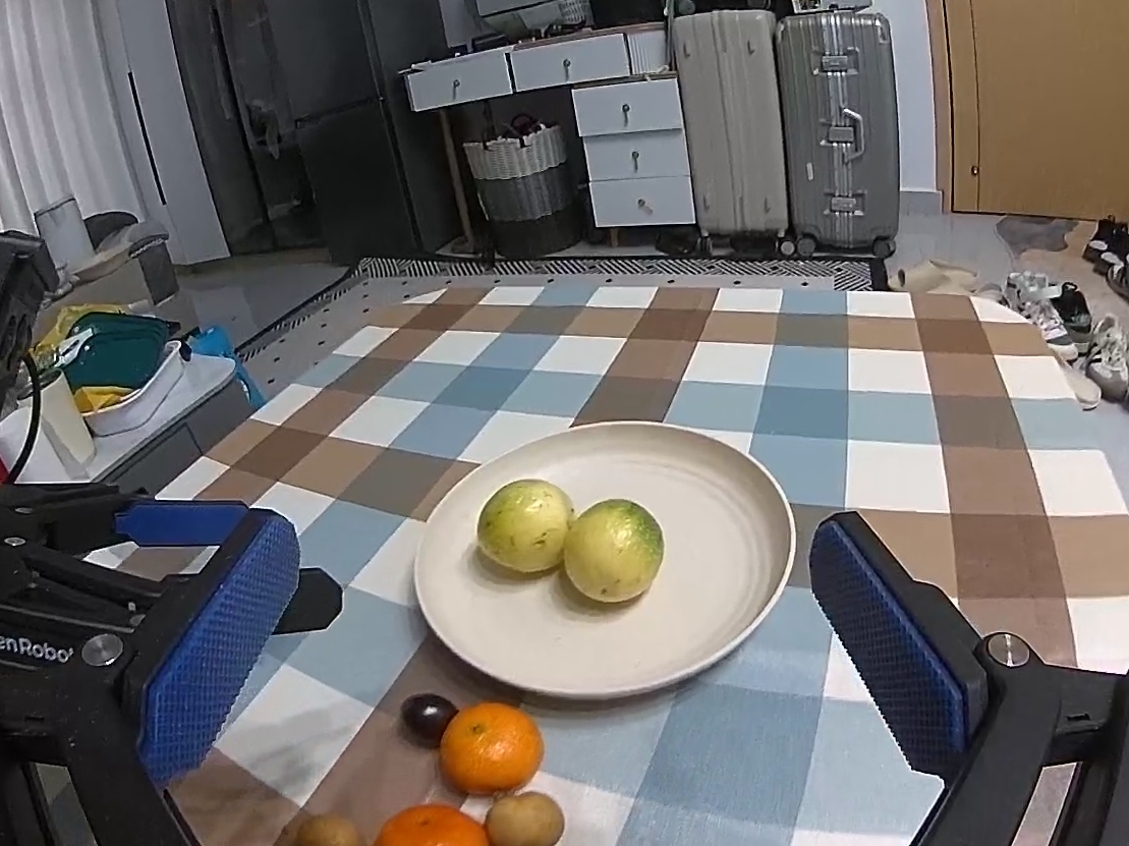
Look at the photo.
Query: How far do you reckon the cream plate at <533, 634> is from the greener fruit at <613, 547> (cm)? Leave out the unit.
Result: 6.1
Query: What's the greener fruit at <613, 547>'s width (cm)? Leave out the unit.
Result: 4.7
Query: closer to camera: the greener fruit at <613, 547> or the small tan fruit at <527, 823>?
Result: small tan fruit
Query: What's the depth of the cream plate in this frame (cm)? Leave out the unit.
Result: 28.3
